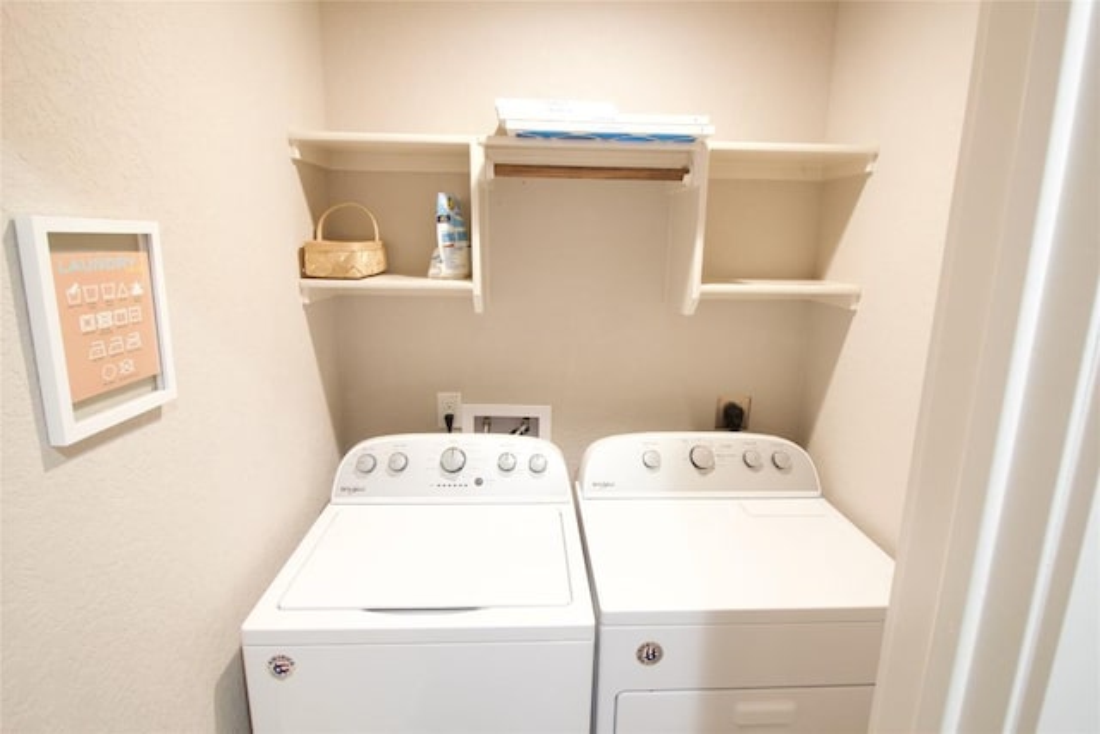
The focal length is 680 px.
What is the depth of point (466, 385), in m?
2.280
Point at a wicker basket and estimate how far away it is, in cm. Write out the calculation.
Pixel: (342, 253)
Opposite edges: (303, 256), (384, 248)
Apparent size = √((384 - 303)² + (256 - 248)²) = 81 px
Real size ≈ 22.5 cm
Depth = focal length × real size / apparent size = 680 × 22.5 / 81 = 188.9 cm
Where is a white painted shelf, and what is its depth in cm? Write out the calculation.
Pixel: (611, 164)
Opposite edges: (306, 184), (853, 205)
Apparent size = √((853 - 306)² + (205 - 184)²) = 547 px
Real size ≈ 157.9 cm
Depth = focal length × real size / apparent size = 680 × 157.9 / 547 = 196.3 cm
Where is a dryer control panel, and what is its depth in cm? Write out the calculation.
Pixel: (696, 466)
Opposite edges: (581, 466), (815, 468)
Apparent size = √((815 - 581)² + (468 - 466)²) = 234 px
Real size ≈ 71.4 cm
Depth = focal length × real size / apparent size = 680 × 71.4 / 234 = 207.5 cm
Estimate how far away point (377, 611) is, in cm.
147.8
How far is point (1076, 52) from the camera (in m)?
0.691
